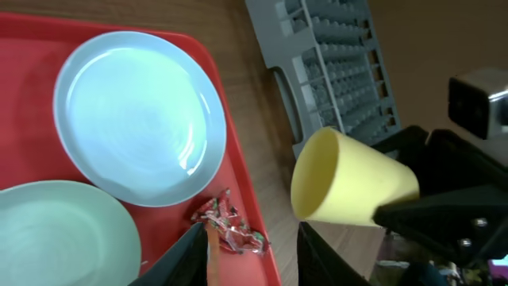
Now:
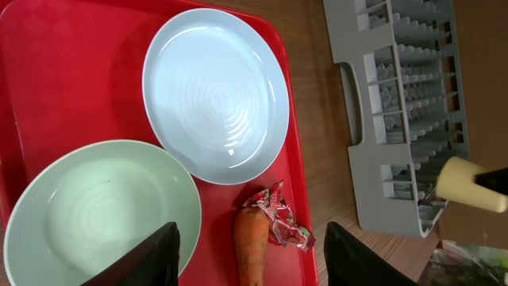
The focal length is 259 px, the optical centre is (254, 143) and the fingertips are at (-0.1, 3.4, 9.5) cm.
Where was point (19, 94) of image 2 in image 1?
out of view
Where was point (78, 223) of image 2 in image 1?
out of view
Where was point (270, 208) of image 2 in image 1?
[221, 218]
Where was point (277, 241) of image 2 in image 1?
[232, 249]
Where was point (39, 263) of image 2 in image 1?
out of view
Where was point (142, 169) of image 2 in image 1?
[70, 208]
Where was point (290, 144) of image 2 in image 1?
[232, 152]
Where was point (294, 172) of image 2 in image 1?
[240, 179]
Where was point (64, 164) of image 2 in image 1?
out of view
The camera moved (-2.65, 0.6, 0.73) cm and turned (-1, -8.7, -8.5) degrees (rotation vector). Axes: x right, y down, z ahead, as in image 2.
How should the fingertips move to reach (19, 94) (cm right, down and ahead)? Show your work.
Same point in image 1: out of view, so can't triangulate
Depth: about 17.8 cm
Right of the camera: about -16.4 cm
Down from the camera: about -3.4 cm
From the fingertips = (right, down, depth) - fingertips = (-16.4, -3.4, 17.8) - (-0.1, 3.4, 9.5) = (-16.3, -6.8, 8.3) cm
Between the fingers? no
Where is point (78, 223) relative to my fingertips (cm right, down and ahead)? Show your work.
Same point in image 1: out of view, so can't triangulate
Depth: about 19.4 cm
Right of the camera: about -13.4 cm
Down from the camera: about 6.1 cm
From the fingertips = (right, down, depth) - fingertips = (-13.4, 6.1, 19.4) - (-0.1, 3.4, 9.5) = (-13.3, 2.7, 9.9) cm
Between the fingers? no
